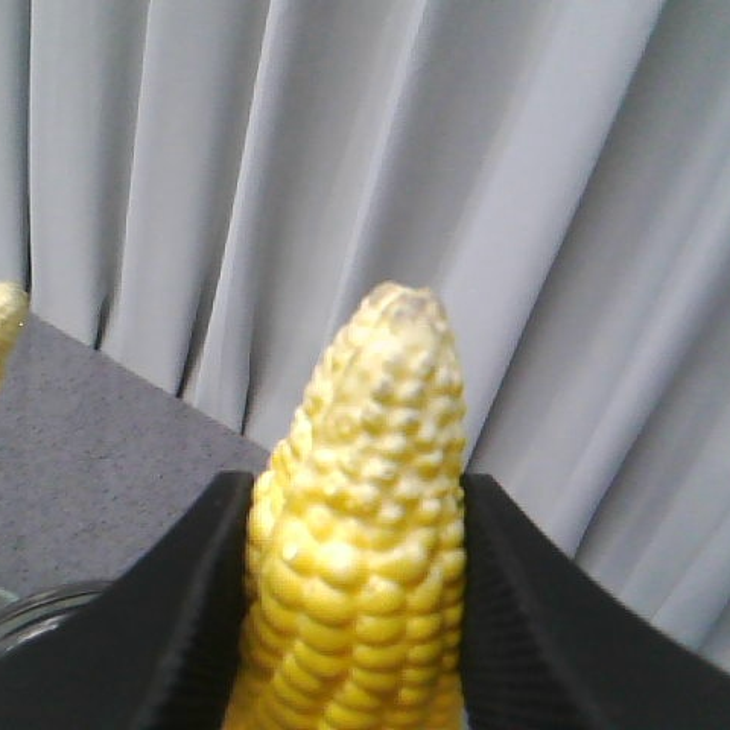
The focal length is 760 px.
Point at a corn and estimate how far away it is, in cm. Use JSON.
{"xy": [355, 555], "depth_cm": 9.7}
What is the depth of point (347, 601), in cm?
9.6
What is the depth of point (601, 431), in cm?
61.8
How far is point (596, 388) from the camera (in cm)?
63.8
